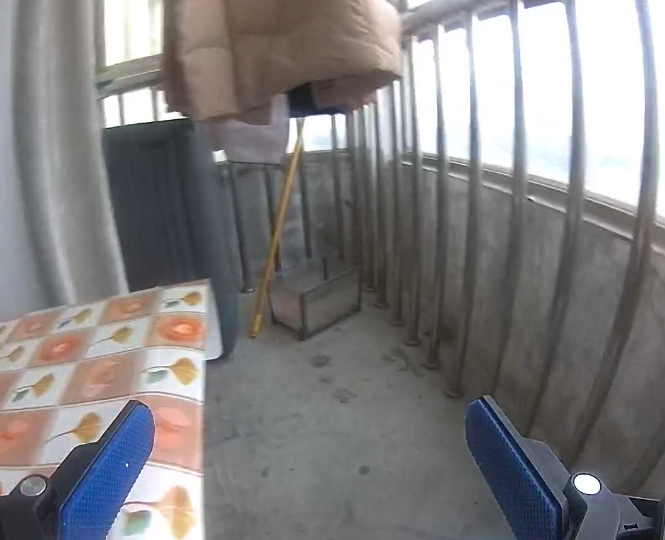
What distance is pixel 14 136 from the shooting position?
2.371 ft

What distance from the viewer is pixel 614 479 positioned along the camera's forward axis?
519 mm

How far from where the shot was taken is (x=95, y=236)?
0.875 metres

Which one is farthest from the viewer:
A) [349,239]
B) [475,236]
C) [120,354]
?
[349,239]

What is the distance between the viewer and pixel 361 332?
4.325ft

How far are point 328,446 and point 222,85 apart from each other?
878 mm

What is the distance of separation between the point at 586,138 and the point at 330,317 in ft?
3.413

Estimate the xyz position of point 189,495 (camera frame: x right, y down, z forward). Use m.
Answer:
(-0.109, 0.171, 0.243)

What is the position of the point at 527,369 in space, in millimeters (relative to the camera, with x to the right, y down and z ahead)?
(457, 223, 796)

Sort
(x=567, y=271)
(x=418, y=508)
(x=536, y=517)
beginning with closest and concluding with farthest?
(x=536, y=517), (x=567, y=271), (x=418, y=508)

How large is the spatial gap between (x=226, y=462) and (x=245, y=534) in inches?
8.11

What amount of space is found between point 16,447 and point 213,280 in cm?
86.4

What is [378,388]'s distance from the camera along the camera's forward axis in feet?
3.359

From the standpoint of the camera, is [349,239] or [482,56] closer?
[482,56]

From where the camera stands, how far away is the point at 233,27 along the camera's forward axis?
0.765 m

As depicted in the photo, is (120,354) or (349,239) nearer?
(120,354)

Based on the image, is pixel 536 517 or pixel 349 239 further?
pixel 349 239

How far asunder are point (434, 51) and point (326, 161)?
867mm

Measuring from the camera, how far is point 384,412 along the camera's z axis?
931 millimetres

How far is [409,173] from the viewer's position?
45.62 inches

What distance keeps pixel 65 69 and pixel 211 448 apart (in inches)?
42.19

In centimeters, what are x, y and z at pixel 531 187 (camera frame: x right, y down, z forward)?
(40.1, -17.1, 69.2)

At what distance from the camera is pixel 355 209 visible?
5.327ft
